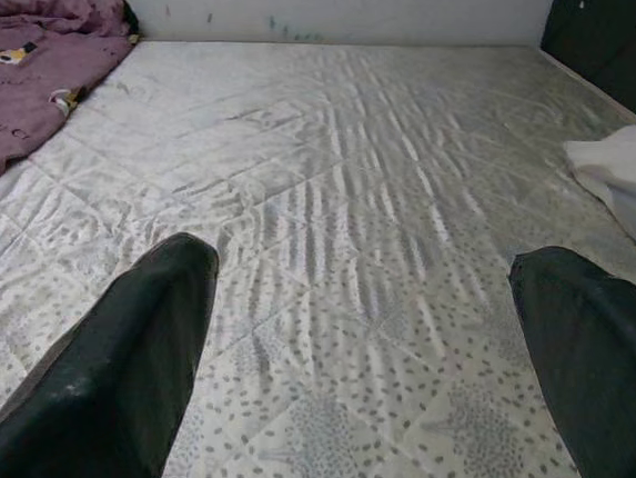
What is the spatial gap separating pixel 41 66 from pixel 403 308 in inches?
40.57

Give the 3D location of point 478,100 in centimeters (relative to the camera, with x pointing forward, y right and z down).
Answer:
(105.5, 37.8, -32.4)

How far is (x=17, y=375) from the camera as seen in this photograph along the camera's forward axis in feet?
1.528

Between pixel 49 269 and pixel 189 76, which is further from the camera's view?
pixel 189 76

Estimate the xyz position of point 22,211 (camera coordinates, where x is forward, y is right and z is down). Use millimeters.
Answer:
(683, -439, -40)

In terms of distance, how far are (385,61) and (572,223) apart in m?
0.752

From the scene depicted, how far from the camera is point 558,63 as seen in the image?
125.8cm

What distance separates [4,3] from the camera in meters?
1.211

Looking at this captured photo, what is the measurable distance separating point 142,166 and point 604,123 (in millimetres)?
960

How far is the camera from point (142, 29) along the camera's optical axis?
1.330 m

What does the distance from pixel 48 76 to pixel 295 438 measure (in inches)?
39.52

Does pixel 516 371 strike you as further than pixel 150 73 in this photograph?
No

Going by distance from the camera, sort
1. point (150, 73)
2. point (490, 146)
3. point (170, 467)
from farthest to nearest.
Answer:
1. point (150, 73)
2. point (490, 146)
3. point (170, 467)

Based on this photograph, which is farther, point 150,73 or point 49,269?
point 150,73

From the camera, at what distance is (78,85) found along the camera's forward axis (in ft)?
3.281

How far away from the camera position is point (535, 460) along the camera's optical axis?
15.87 inches

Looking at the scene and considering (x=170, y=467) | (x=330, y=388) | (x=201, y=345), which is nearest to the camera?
(x=201, y=345)

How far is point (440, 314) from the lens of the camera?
538mm

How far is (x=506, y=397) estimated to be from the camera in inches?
17.82

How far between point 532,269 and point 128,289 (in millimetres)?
78

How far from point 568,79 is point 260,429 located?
3.925ft

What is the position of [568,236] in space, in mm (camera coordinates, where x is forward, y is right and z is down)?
(672, 378, -4)

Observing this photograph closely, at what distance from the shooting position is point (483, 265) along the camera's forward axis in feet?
2.002
